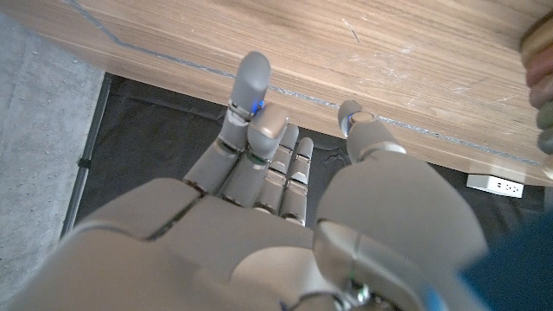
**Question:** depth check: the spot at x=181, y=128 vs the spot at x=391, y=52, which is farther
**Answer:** The spot at x=181, y=128.

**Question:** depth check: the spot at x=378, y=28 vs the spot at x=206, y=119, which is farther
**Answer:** The spot at x=206, y=119.

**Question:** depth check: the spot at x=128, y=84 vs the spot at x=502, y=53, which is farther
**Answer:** The spot at x=128, y=84.

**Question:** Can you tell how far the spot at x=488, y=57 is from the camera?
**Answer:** About 19 centimeters.

